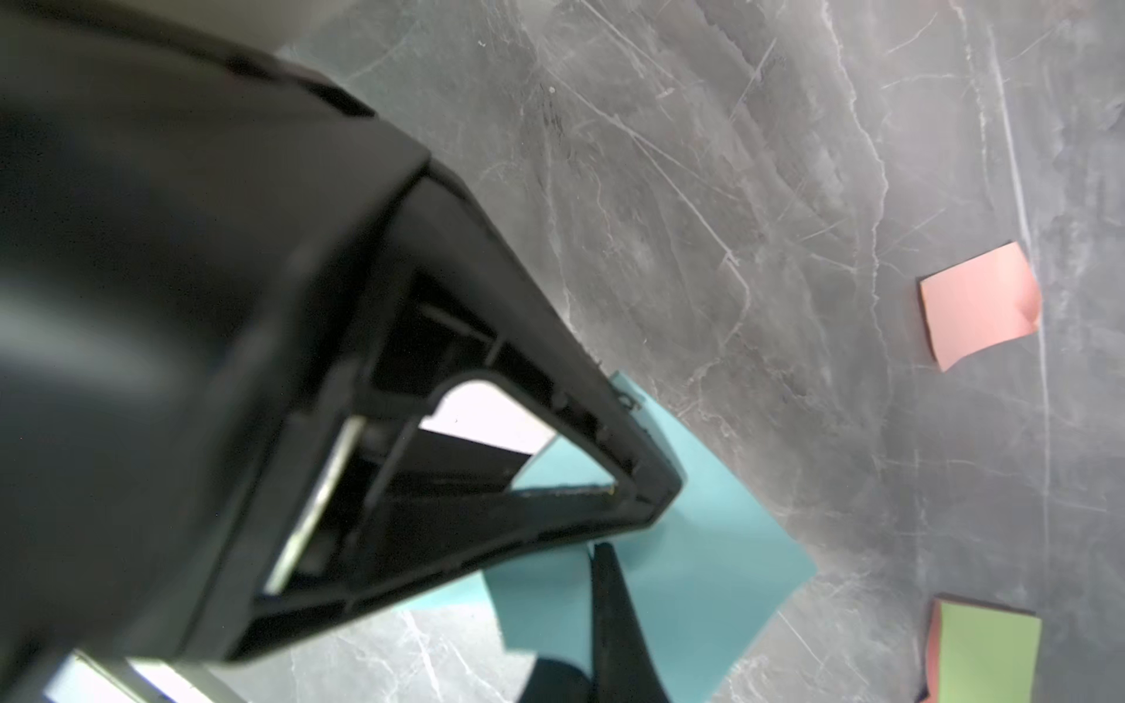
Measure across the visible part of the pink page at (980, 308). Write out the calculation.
Actual size ~ 5.0 cm
Edges: (962, 263), (995, 343)
Apparent size = sqrt((995 - 962)**2 + (343 - 263)**2) = 87 px
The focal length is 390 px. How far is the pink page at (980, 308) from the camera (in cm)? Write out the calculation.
Depth = focal length * actual size / apparent size = 390 * 5.0 / 87 = 22.4 cm
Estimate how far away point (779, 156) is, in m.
0.22
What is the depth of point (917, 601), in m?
0.24
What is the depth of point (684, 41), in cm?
21.2
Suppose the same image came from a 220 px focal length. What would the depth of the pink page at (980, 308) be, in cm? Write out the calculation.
Depth = focal length * actual size / apparent size = 220 * 5.0 / 87 = 12.6 cm
